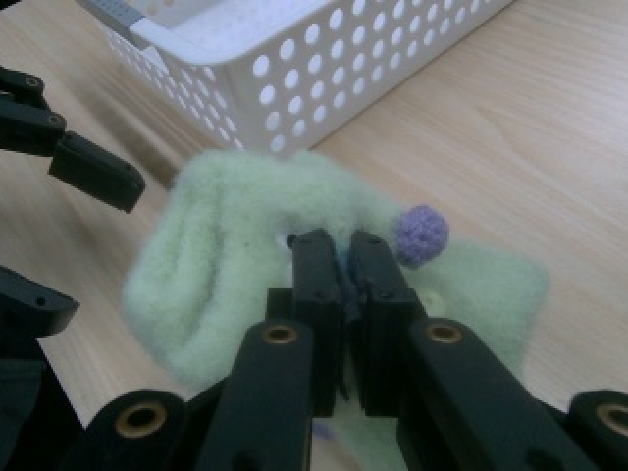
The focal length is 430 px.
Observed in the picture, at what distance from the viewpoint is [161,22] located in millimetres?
337

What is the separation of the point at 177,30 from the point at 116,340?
26.2cm

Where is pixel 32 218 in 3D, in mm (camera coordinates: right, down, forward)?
(-168, -10, 246)

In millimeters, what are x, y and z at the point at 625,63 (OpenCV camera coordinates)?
(184, -102, 259)

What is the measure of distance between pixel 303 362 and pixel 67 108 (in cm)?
31.9

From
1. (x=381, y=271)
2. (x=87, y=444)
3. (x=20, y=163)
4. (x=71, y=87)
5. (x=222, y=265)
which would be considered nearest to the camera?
(x=87, y=444)

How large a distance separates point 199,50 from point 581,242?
0.615 ft

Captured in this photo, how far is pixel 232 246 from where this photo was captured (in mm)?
105

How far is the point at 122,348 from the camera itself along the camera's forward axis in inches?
7.60

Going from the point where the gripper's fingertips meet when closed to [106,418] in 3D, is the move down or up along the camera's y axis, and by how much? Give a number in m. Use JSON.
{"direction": "down", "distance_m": 0.017}

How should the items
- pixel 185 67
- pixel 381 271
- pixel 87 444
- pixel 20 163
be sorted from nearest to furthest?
pixel 87 444, pixel 381 271, pixel 185 67, pixel 20 163

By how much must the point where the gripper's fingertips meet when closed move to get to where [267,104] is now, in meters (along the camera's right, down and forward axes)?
(-0.026, -0.068, 0.087)

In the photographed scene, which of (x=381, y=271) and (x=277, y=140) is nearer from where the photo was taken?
(x=381, y=271)

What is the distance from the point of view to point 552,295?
0.18m

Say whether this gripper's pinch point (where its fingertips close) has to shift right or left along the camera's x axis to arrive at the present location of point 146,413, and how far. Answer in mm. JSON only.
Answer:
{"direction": "left", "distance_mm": 26}

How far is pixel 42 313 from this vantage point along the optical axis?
138 mm

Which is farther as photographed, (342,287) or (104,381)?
(104,381)

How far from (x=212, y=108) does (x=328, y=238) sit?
0.15 m

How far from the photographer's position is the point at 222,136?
240mm

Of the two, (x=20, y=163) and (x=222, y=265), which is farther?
(x=20, y=163)

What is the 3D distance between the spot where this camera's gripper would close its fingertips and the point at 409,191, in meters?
0.12

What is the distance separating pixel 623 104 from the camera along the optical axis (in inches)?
9.50

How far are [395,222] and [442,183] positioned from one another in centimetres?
12.6

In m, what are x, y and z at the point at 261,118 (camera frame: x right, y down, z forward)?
(-0.025, -0.056, 0.203)

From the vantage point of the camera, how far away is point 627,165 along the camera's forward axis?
0.22 m

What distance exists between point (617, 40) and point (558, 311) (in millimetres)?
198

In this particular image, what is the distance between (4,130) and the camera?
0.17 metres
